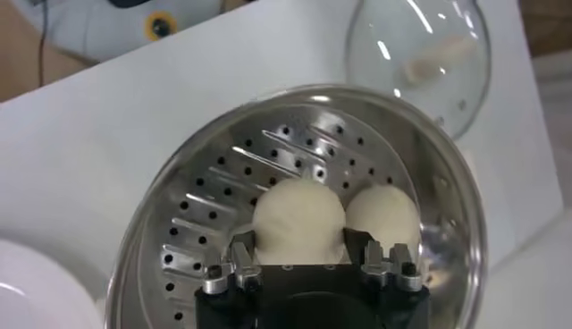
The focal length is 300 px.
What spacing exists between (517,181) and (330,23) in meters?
0.48

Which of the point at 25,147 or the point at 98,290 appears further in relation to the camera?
the point at 98,290

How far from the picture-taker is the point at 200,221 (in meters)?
0.25

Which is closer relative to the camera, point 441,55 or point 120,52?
point 441,55

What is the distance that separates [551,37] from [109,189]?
5.503ft

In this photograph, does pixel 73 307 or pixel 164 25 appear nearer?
pixel 73 307

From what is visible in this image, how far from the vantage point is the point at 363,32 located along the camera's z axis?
441 mm

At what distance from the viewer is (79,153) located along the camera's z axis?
341mm

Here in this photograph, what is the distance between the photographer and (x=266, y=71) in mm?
402

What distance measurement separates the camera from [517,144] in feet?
1.86

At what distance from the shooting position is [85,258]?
0.35m

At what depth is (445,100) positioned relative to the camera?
0.50 m

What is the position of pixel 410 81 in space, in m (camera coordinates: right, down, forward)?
(0.197, -0.141, 0.471)

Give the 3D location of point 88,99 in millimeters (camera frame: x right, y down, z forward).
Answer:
(-233, -82, 339)

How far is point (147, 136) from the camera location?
36.2 cm

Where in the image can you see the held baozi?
(299, 215)

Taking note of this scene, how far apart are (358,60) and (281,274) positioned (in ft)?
1.23

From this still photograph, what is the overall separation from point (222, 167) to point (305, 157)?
76 mm
